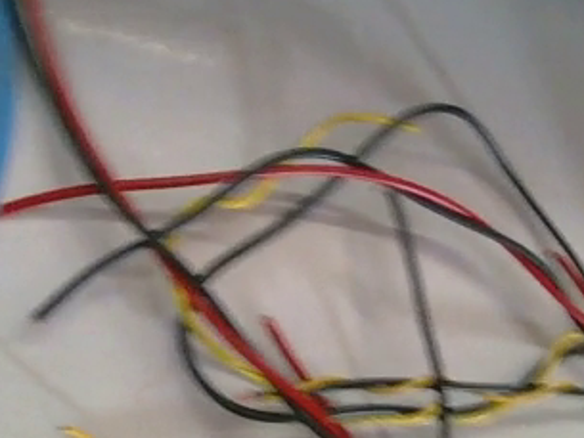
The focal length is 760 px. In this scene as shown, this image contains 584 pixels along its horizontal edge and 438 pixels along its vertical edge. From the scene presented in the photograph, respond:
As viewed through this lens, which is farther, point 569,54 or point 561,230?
point 569,54

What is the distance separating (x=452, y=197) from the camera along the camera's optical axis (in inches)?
11.10

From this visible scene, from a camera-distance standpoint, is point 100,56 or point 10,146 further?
point 100,56

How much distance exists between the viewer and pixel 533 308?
0.955 ft

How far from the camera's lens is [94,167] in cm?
21.1

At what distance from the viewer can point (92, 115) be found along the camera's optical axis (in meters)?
0.223

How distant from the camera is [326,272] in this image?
0.819 ft

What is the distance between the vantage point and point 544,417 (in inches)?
11.16

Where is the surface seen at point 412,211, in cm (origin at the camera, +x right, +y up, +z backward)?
(4.3, 0.2, -27.2)

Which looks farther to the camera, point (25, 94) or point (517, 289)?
point (517, 289)

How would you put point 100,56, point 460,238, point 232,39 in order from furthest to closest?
point 460,238, point 232,39, point 100,56

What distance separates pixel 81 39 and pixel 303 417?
0.128 metres

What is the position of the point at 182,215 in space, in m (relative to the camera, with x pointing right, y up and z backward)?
(-0.032, 0.001, -0.221)

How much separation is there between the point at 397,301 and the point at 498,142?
8.3cm

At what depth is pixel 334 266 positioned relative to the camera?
0.826 feet

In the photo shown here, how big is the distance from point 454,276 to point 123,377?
0.127 m

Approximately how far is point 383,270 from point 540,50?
129mm

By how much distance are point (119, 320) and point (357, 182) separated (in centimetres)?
9.6

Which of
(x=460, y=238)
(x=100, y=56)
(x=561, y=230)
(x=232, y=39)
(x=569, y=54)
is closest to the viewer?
(x=100, y=56)

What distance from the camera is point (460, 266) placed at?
0.278 m

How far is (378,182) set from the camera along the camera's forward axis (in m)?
0.247

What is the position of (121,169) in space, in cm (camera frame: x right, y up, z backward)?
(-5.0, 1.4, -22.4)

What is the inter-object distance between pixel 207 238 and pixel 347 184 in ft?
0.184
